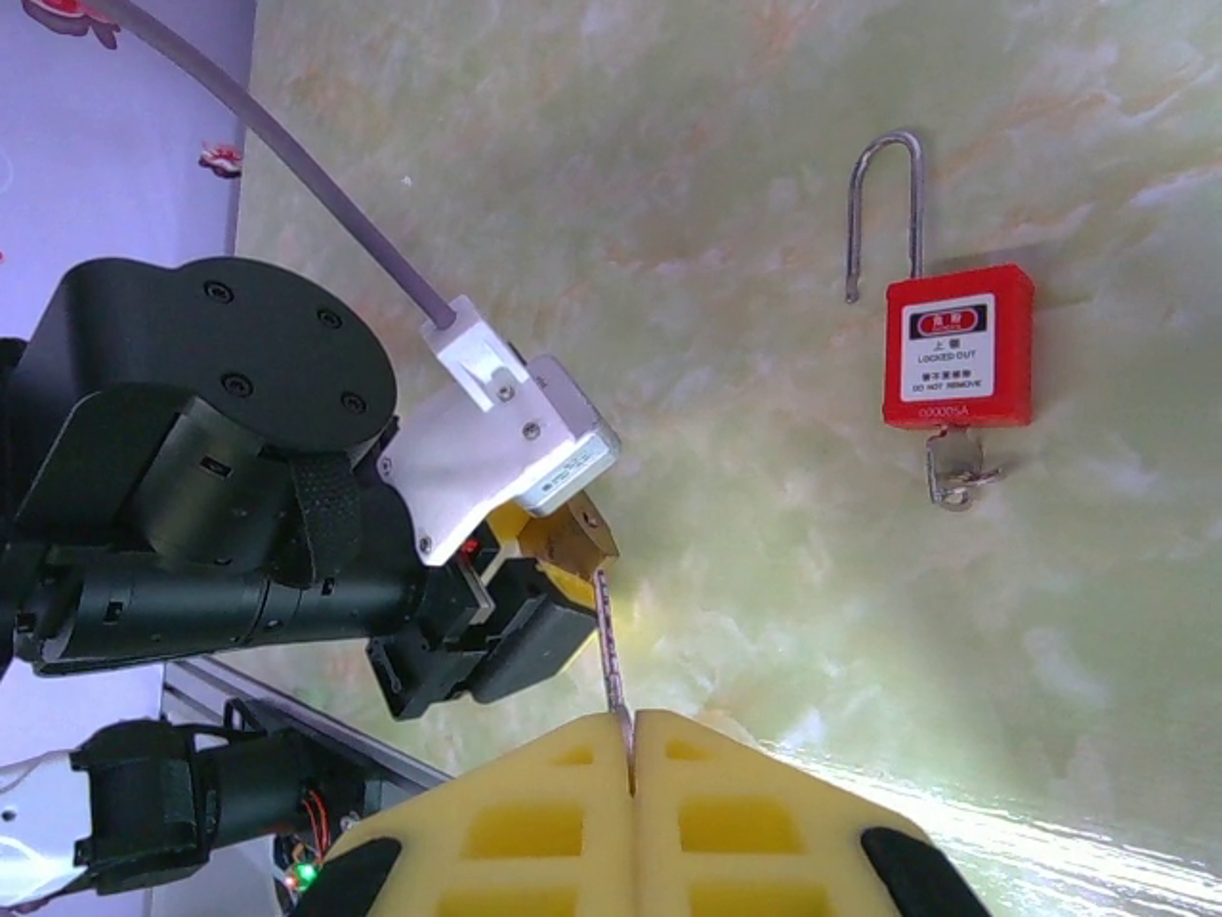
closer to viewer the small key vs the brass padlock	the small key
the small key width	0.8 inches
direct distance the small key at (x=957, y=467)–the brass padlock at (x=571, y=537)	5.8 inches
